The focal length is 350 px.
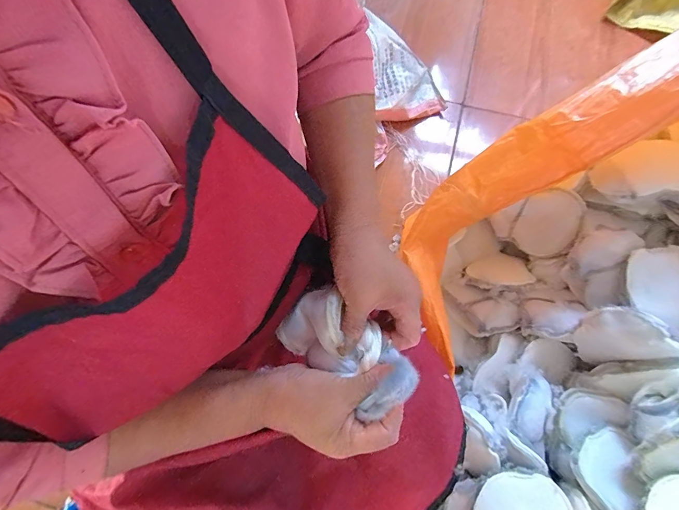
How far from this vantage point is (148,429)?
11.03 inches

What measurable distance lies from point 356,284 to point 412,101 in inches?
31.34

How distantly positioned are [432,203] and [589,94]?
27.4 centimetres

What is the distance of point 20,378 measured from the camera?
18.0 cm

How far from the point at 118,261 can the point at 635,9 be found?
1.518 meters

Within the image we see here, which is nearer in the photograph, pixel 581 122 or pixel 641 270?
pixel 581 122

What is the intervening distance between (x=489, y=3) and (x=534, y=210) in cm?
81.8

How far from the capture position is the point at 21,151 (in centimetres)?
12.8

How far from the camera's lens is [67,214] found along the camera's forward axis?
14.9cm

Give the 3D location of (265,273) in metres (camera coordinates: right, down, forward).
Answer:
(-0.056, 0.014, 0.267)

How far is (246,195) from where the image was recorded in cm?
22.0

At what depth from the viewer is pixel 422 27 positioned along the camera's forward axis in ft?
3.814

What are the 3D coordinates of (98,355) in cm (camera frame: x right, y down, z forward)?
(-14.1, 5.9, 20.8)

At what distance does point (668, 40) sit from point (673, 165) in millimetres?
221

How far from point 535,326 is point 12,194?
74.1cm

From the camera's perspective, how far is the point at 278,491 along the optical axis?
0.405 meters

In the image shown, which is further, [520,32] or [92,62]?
[520,32]

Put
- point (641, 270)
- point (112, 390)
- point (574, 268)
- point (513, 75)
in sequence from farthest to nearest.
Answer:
point (513, 75) > point (574, 268) > point (641, 270) > point (112, 390)

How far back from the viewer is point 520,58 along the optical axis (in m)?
1.070

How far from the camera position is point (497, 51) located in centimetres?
109.9

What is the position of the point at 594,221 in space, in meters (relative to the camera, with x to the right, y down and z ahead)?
(0.481, -0.064, 0.658)

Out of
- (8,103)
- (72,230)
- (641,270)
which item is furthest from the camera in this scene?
(641,270)
